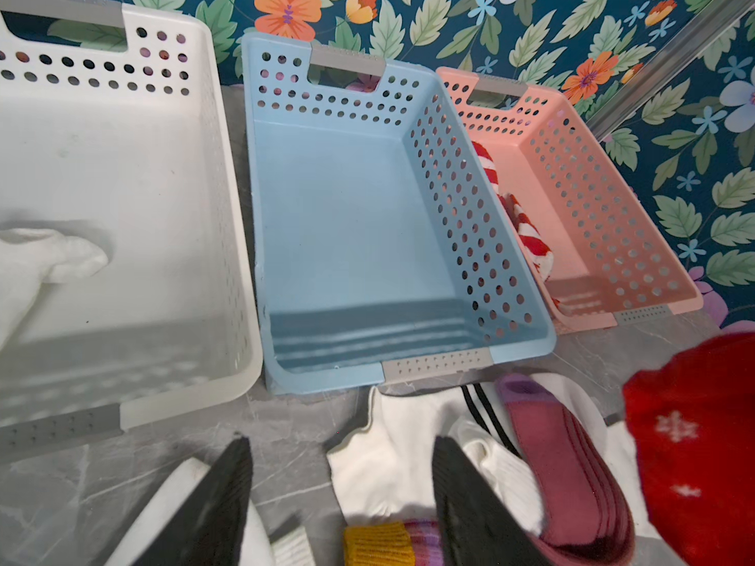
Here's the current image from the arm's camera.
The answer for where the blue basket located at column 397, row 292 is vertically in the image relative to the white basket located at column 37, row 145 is down.
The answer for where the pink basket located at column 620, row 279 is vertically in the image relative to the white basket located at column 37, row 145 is down.
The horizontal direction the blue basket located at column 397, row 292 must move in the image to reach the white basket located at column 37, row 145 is left.
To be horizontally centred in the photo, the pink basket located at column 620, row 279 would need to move left.
